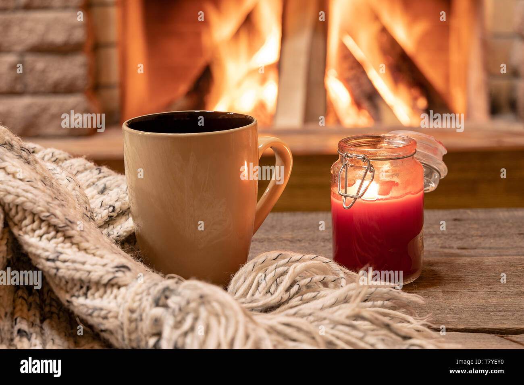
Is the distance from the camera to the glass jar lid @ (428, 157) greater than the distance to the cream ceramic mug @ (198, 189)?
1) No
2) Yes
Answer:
2)
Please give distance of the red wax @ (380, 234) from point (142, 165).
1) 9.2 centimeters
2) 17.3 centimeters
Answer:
2)
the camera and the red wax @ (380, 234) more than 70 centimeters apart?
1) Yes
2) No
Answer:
2)
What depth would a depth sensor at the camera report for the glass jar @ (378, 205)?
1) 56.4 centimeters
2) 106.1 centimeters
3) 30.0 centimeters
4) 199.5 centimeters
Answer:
1)
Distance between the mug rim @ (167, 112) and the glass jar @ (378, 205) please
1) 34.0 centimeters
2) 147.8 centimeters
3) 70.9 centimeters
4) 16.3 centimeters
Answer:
4)
